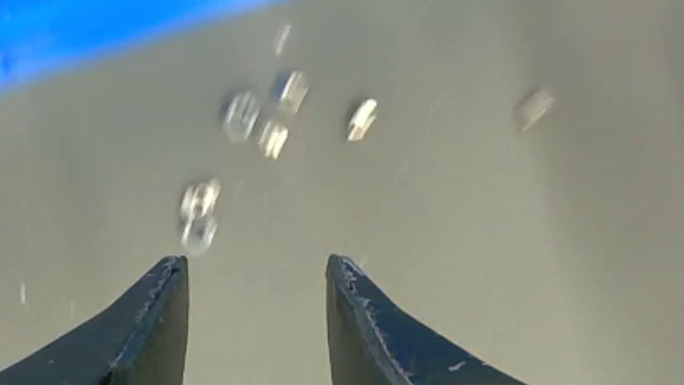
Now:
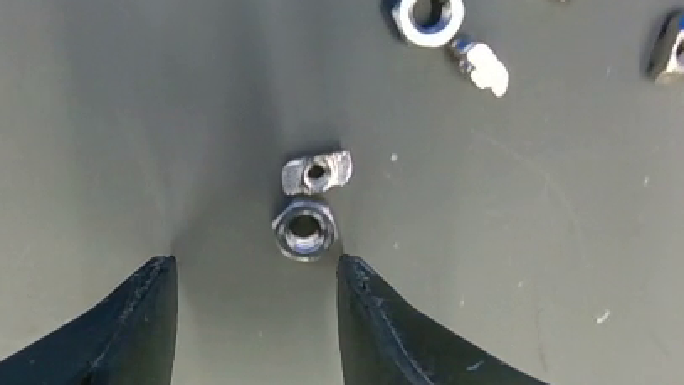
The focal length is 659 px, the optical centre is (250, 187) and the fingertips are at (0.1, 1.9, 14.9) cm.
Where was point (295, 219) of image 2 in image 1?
[198, 226]
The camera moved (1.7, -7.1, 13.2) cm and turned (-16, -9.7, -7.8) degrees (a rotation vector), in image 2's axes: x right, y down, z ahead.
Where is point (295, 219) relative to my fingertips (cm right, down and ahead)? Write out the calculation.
Match in image 1: (198, 226)
Lens distortion: small
Corrected for the turn = (198, 226) rotated by (16, 9.7, 7.8) degrees = (318, 40)
Disparity in y = 40 − 219 = -179 px
Pixels from centre = 40 − 187 = -147 px
Depth = (focal length × move down − pixels from centre × move ahead) / disparity = (659 × (-7.1) − (-147) × 13.2) / (-179) = (-4678.9 − (-1940.4)) / (-179) = -2738.5 / (-179) = 15.3 cm
Right of the camera = (x − centre x) × depth / focal length = (295 − 250) × 15.3 / 659 = 1.0 cm
Down from the camera = (y − centre y) × depth / focal length = (219 − 187) × 15.3 / 659 = 0.7 cm
Offset = (right, down, depth) − fingertips = (1.0, 0.7, 15.3) − (0.1, 1.9, 14.9) = (0.9, -1.2, 0.4) cm
Between the fingers? maybe
